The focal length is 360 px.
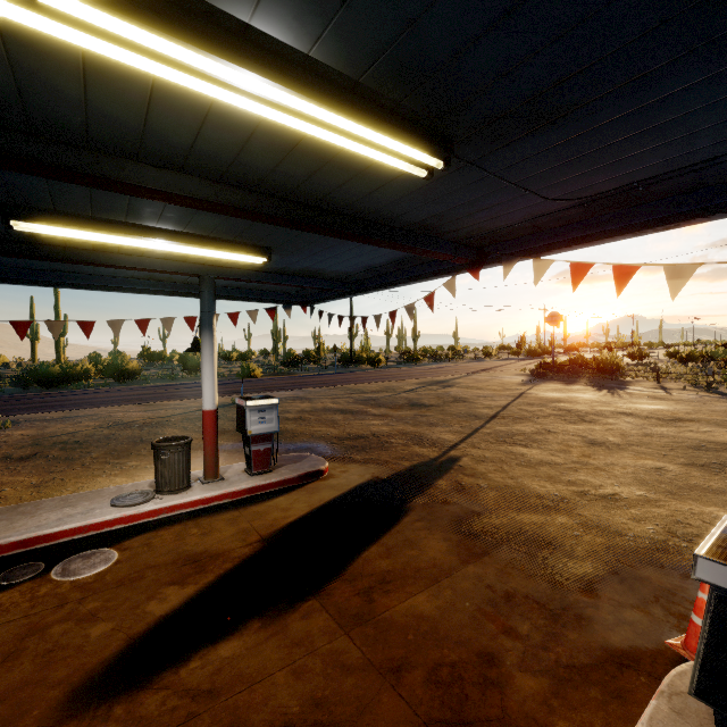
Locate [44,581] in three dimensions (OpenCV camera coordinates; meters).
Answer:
(-3.76, 2.56, 4.29)

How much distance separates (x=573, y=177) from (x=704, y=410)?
15668 mm

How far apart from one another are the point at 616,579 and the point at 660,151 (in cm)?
451

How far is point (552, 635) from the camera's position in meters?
3.44

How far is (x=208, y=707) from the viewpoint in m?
2.76

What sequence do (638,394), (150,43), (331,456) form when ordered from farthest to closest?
(638,394)
(331,456)
(150,43)

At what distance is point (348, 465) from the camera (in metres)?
8.54

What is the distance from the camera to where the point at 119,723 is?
265 centimetres

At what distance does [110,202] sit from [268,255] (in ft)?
7.03

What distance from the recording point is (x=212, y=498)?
20.9 feet

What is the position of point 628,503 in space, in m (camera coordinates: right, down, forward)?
(4.63, 2.45, 6.35)

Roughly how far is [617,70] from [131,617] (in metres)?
5.95

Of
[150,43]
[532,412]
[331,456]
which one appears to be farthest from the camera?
[532,412]

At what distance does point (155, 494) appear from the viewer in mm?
6262

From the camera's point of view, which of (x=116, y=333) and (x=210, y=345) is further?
(x=116, y=333)

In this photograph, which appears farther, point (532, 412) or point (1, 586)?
point (532, 412)

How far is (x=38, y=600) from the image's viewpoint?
156 inches

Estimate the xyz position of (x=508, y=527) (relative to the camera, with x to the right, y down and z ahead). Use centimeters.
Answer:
(220, 249, 552)

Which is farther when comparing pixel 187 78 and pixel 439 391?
pixel 439 391

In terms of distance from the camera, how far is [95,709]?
108 inches

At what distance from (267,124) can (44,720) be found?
15.2ft

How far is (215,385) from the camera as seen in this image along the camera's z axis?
22.8 feet

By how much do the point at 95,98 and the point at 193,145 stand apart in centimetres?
65
